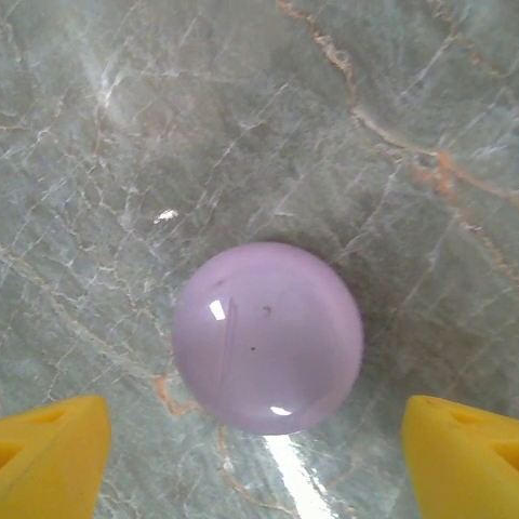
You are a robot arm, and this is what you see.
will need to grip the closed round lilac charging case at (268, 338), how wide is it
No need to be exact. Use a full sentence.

Width-wise, the closed round lilac charging case at (268, 338) comes in at 5 centimetres.

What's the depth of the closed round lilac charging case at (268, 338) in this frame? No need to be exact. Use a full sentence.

The distance from the camera to the closed round lilac charging case at (268, 338) is 10 centimetres.

